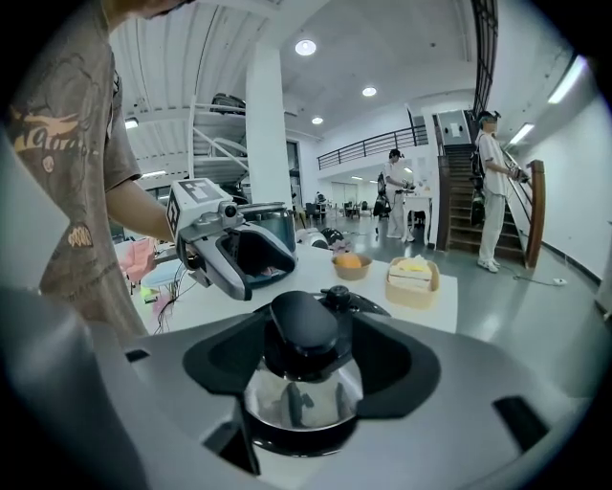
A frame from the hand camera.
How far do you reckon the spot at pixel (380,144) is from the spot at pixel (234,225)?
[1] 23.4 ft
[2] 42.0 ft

1

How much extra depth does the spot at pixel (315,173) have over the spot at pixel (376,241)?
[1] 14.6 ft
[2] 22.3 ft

1

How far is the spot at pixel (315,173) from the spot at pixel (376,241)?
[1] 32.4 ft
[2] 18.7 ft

2

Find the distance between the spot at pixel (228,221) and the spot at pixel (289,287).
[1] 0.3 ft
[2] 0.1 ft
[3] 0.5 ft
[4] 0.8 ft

4

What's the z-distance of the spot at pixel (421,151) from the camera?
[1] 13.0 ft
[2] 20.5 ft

1

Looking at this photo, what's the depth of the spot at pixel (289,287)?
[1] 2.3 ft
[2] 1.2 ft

2

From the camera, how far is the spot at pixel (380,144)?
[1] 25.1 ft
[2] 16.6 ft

2

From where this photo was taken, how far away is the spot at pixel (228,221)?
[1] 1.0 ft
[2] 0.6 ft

2

